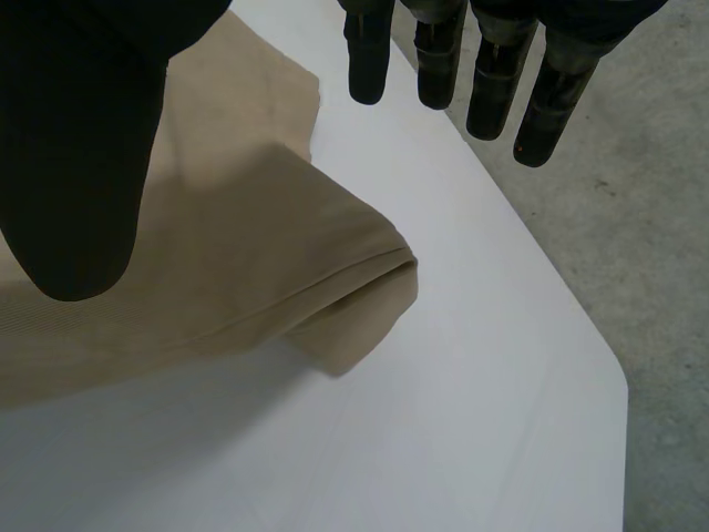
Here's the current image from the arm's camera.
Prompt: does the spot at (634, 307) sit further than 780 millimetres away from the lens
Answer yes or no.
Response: no

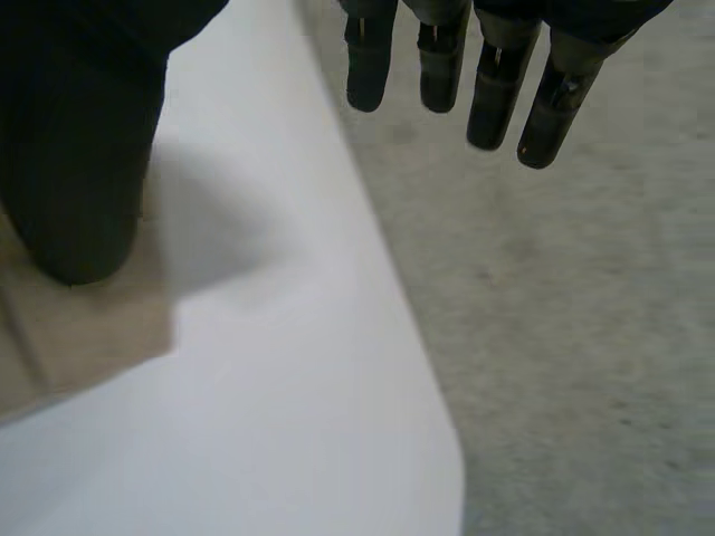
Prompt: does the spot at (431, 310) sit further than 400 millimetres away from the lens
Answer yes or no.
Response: yes

